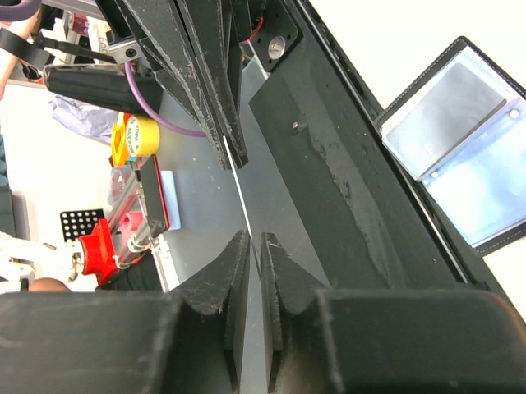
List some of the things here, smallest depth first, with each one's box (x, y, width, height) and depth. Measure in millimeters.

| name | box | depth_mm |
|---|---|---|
| yellow tape roll | [125, 116, 35, 41] | 666 |
| pink tape roll | [120, 212, 24, 33] | 801 |
| black perforated plate | [60, 209, 44, 32] | 2015 |
| clear plastic bag | [108, 165, 24, 43] | 2246 |

